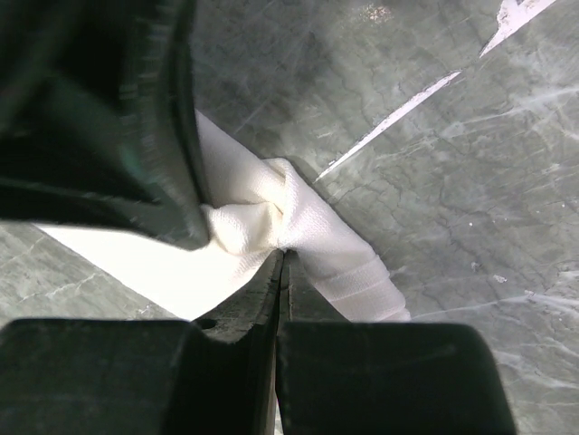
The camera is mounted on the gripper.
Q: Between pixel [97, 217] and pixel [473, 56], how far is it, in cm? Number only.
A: 13.6
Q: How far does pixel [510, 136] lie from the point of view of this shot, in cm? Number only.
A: 12.3
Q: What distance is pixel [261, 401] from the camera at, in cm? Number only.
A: 6.4
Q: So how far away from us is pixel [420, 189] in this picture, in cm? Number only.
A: 13.8
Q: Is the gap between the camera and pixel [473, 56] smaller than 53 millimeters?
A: nope
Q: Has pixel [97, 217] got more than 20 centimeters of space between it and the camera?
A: nope
